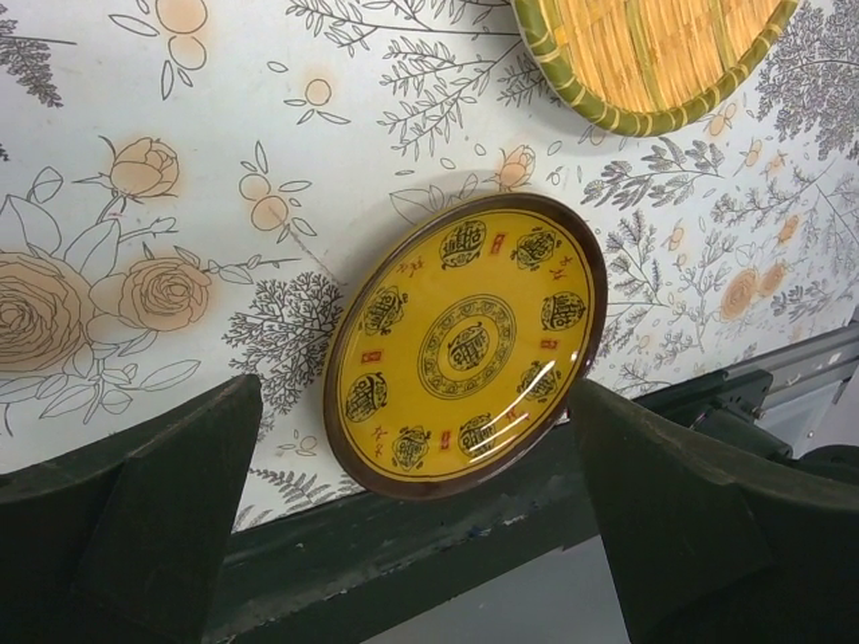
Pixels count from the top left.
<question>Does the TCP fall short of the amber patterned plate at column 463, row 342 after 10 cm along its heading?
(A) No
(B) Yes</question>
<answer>A</answer>
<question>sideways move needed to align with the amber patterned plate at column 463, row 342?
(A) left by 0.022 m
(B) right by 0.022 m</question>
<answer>B</answer>
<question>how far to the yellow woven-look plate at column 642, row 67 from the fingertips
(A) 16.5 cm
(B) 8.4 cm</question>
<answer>A</answer>
